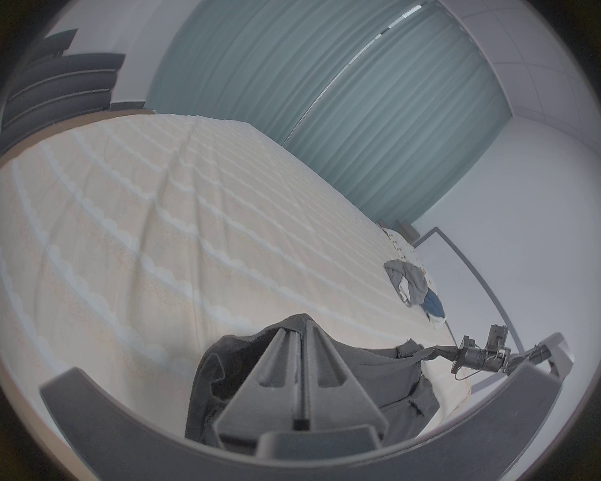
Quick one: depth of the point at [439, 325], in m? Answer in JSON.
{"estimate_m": 0.673}
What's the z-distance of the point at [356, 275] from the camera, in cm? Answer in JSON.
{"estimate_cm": 45.6}
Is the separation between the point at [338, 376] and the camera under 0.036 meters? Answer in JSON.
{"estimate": false}
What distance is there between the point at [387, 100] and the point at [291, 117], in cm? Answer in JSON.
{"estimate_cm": 86.5}
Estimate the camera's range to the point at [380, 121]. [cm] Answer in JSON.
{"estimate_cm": 114.7}
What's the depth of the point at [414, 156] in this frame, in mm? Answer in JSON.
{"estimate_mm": 1284}
